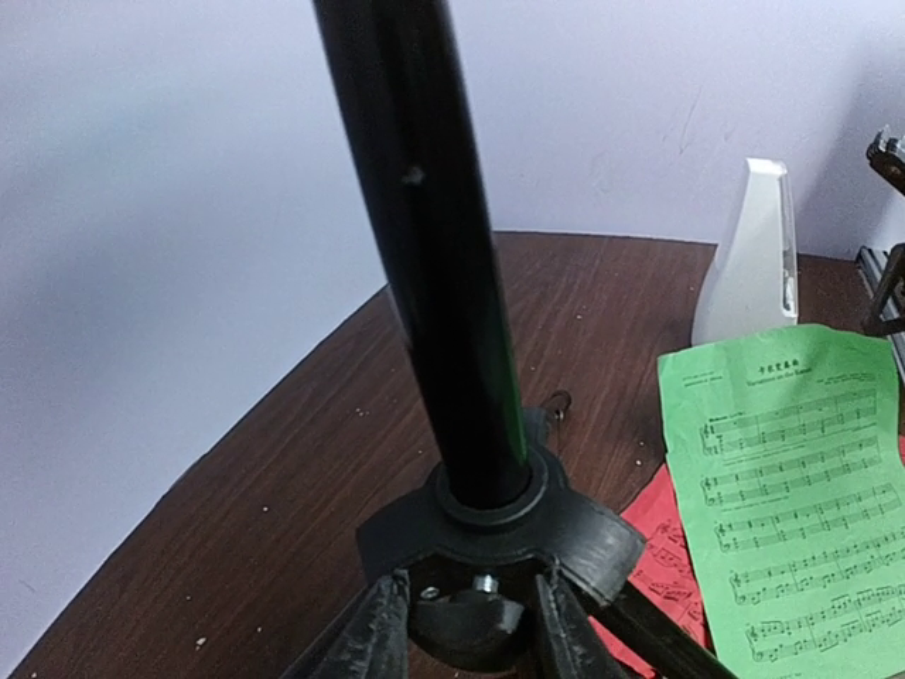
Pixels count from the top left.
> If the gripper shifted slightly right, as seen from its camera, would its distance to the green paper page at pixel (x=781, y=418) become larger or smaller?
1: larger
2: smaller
2: smaller
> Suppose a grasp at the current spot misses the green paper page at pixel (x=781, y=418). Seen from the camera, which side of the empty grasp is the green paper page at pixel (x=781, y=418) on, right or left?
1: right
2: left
1: right
